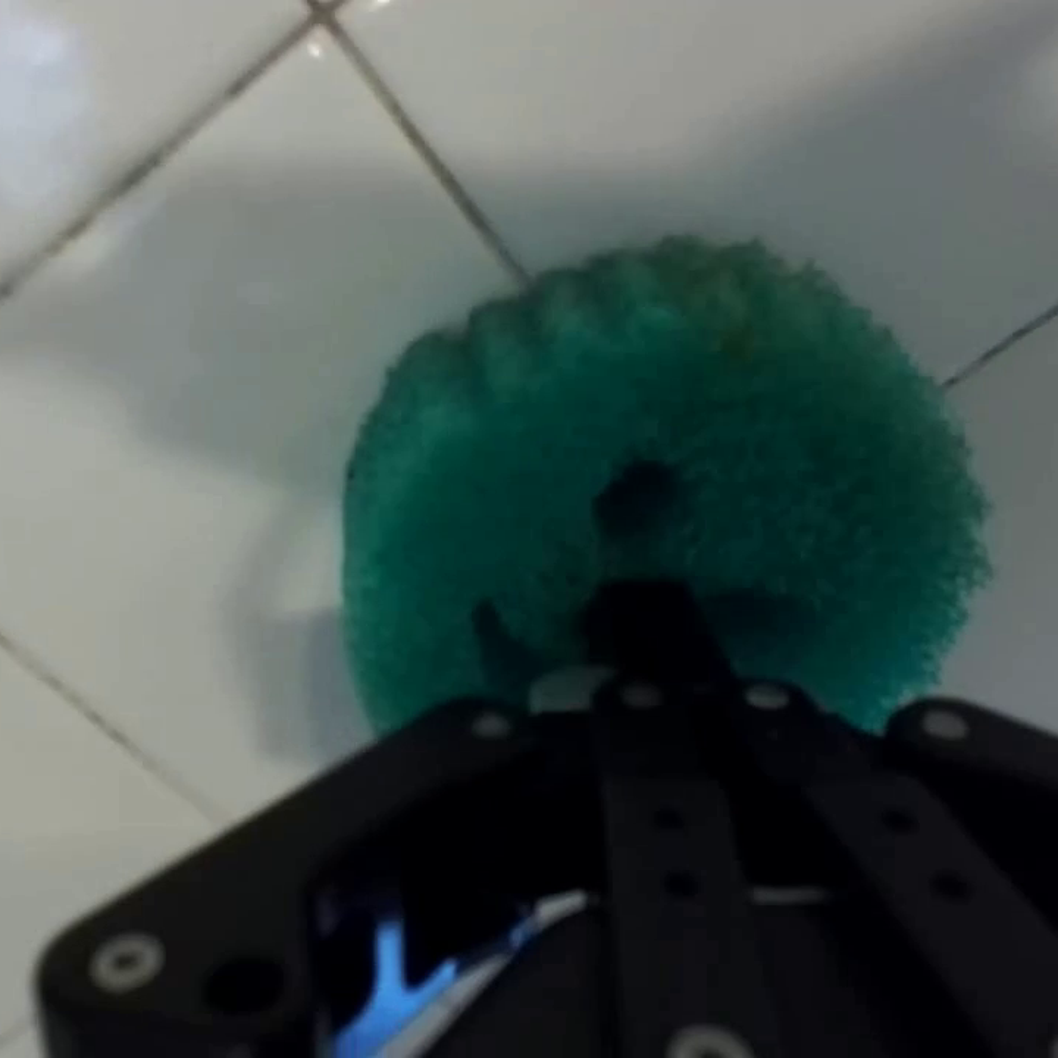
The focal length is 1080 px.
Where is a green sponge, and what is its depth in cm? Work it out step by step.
Pixel: (673, 420)
Endpoints: (346, 486), (974, 482)
Size in pixels = √((974 - 346)² + (486 - 482)²) = 628 px
Actual size ≈ 9.2 cm
Distance = focal length × actual size / size in pixels = 1080 × 9.2 / 628 = 15.8 cm
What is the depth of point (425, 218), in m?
0.17
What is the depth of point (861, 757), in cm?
10.9
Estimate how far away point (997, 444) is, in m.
0.19
